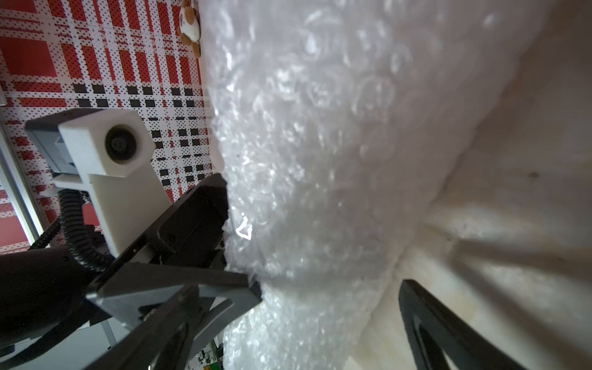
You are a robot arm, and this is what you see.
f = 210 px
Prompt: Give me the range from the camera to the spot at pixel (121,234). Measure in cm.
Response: ~14.1 centimeters.

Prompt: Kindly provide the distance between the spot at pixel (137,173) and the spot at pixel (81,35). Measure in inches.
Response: ~23.8 inches.

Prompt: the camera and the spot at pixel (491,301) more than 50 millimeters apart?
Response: Yes.

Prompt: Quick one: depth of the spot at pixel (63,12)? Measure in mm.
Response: ~463 millimeters.

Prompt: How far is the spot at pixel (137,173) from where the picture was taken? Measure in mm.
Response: ~150 millimeters.

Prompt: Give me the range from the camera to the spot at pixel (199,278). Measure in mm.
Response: ~111 millimeters.

